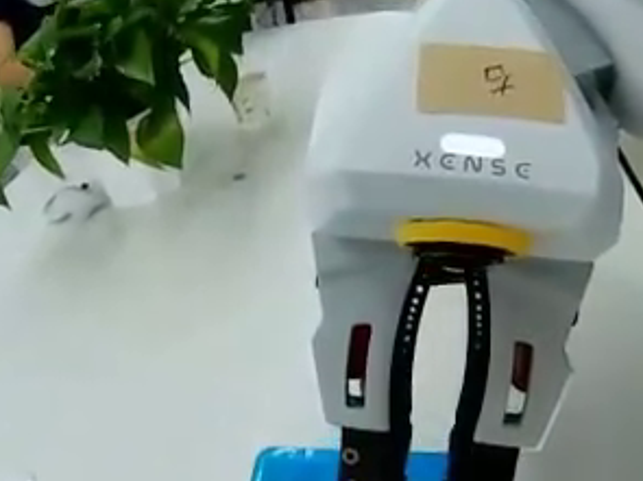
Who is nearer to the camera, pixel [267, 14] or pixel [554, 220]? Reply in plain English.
Pretty sure it's pixel [554, 220].
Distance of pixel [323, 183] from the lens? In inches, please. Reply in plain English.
Roughly 3.3 in from the viewpoint.
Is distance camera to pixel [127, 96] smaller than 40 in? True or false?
true
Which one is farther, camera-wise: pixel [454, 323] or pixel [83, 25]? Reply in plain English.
Pixel [83, 25], I'd say.
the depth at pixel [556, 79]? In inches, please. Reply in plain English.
Around 2.8 in.
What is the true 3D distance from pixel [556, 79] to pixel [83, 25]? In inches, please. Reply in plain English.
Looks like 21.6 in.
